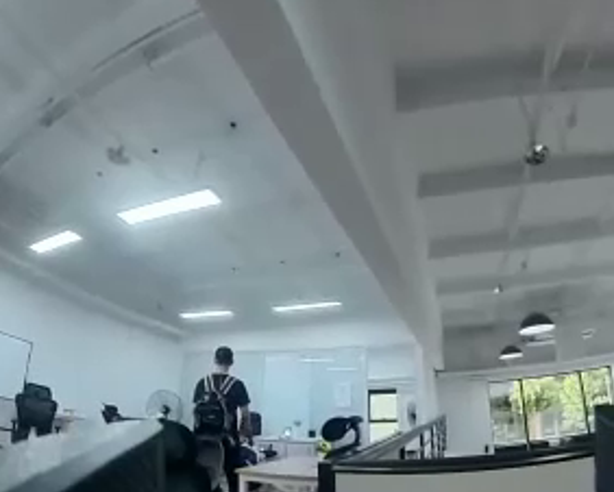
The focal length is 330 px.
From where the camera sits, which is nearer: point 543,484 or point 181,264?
point 543,484

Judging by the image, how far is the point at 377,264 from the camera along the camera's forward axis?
87.15 inches

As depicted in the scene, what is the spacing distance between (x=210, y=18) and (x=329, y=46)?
507 mm

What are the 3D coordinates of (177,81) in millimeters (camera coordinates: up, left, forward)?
(1420, 1172, 2752)

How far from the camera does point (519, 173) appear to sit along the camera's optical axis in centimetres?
321.2

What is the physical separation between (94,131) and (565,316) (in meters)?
8.33

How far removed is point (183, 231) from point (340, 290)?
285.5 cm

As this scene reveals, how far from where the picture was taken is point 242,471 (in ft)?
7.00

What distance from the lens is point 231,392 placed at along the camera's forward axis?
2.86m

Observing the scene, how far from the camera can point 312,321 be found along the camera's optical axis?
20.462 feet

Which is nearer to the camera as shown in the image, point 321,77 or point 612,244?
point 321,77

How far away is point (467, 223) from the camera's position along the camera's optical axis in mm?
4316

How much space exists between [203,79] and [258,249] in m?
3.17

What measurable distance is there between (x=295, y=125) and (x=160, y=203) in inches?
86.42

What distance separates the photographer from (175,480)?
975mm

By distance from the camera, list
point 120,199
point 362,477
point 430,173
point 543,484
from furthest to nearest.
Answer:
1. point 120,199
2. point 430,173
3. point 362,477
4. point 543,484

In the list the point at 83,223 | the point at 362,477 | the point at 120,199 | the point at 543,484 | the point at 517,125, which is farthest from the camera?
the point at 83,223

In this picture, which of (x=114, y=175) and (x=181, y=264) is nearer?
(x=114, y=175)

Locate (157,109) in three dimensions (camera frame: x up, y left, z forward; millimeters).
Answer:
(1286, 1458, 3045)

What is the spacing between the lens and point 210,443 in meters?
2.54

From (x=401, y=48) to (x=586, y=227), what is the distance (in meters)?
4.05

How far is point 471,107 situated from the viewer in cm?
265.2

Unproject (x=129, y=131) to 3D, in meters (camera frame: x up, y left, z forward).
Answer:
(1.183, 1.887, 3.323)
